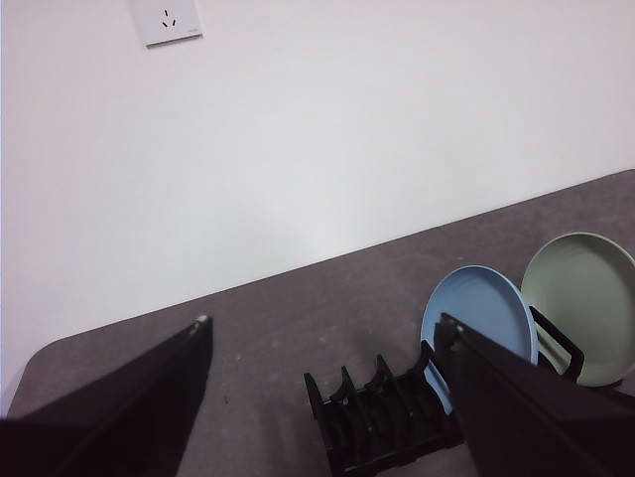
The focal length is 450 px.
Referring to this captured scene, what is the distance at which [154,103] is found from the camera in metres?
0.741

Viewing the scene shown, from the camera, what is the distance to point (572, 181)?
1.037 meters

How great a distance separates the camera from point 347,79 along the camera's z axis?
80.8 centimetres

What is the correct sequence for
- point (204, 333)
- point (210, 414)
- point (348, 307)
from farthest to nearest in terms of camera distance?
point (348, 307)
point (210, 414)
point (204, 333)

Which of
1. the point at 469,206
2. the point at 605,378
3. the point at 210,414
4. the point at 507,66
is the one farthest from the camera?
the point at 469,206

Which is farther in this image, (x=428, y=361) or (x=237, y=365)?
(x=237, y=365)

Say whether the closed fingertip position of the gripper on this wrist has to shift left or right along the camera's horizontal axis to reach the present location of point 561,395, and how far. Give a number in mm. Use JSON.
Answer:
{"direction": "right", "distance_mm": 44}

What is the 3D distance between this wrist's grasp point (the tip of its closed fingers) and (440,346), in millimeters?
34

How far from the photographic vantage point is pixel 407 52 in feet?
2.674

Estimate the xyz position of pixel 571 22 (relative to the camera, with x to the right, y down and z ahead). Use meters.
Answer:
(0.476, -0.418, 0.871)

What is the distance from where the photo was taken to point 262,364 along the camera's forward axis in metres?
0.724

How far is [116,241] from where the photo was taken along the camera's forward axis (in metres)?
0.813

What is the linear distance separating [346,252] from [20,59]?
0.649m

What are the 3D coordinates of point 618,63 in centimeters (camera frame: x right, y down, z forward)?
(60.7, -36.4, 93.3)

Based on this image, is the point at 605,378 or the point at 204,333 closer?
the point at 204,333

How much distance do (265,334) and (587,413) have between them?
732 millimetres

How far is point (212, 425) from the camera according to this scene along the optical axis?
642 millimetres

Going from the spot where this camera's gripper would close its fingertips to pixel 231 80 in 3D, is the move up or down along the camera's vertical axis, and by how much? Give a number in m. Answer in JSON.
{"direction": "up", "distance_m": 0.292}

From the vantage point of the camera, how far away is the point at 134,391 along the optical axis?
3.47 inches

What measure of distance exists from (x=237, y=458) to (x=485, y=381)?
1.885 ft

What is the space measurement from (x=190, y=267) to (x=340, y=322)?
1.031 feet

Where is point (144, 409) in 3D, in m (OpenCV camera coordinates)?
(-0.036, 0.034, 0.091)

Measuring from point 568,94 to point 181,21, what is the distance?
2.499 feet

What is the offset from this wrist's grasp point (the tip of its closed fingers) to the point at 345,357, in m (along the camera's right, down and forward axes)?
(0.033, 0.159, 0.578)

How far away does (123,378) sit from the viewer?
9.3 cm

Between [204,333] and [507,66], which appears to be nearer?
[204,333]

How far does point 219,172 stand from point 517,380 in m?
0.773
